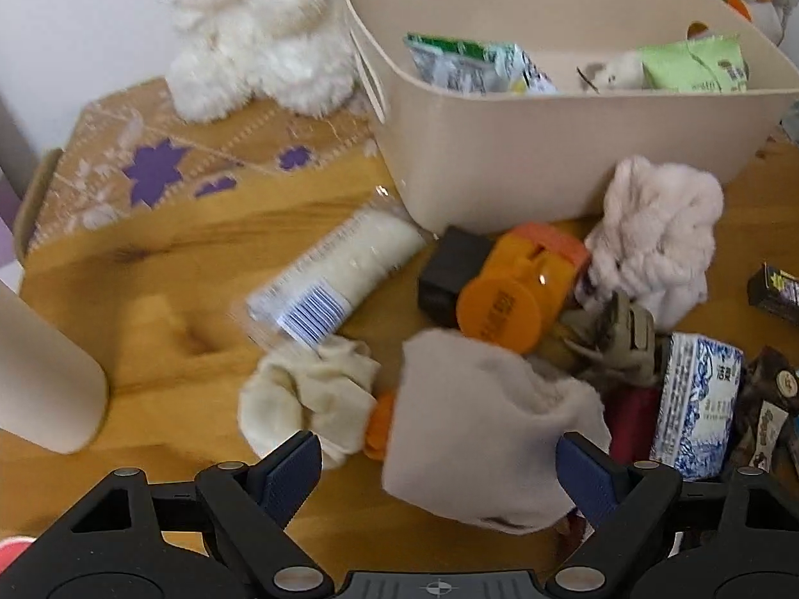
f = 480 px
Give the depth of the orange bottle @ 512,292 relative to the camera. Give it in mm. About 188mm
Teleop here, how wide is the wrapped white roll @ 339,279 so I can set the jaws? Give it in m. About 0.040m
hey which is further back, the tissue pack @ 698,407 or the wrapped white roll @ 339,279 The wrapped white roll
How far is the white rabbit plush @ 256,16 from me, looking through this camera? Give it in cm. About 26.2cm
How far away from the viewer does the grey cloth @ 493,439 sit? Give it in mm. About 155mm
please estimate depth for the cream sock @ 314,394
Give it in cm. About 20.0cm
